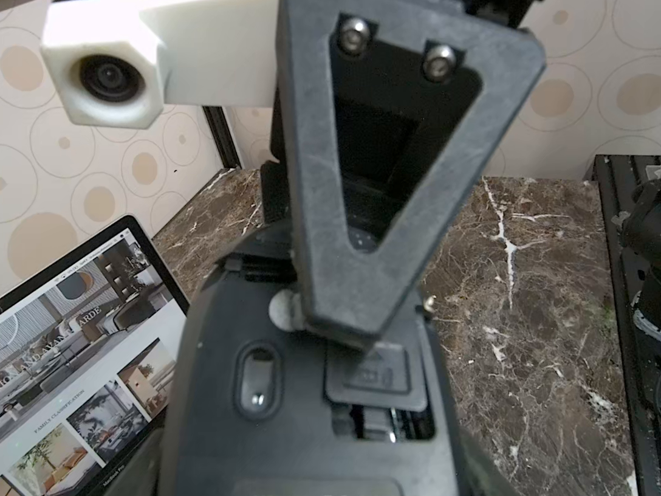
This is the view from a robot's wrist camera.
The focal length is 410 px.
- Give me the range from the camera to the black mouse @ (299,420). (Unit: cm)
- It's roughly 7.7 centimetres from the lens.
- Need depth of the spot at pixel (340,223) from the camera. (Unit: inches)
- Somewhere near 3.1 inches.
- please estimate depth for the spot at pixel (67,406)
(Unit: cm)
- The spot at pixel (67,406) sits about 38.3 centimetres away.
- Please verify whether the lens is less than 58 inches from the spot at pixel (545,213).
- yes
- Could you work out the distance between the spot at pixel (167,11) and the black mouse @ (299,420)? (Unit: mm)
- Looks like 110 millimetres.
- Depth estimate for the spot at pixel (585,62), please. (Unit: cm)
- 59.6 centimetres or so.
